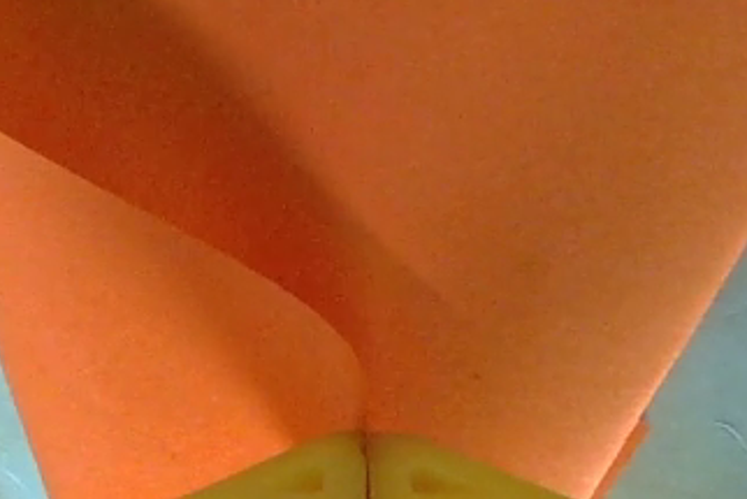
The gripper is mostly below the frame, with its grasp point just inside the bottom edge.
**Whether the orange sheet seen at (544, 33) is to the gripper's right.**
yes

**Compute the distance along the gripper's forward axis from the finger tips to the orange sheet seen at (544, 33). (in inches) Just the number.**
0.5

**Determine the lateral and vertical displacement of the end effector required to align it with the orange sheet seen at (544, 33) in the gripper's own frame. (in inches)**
0.7 right, 1.7 up

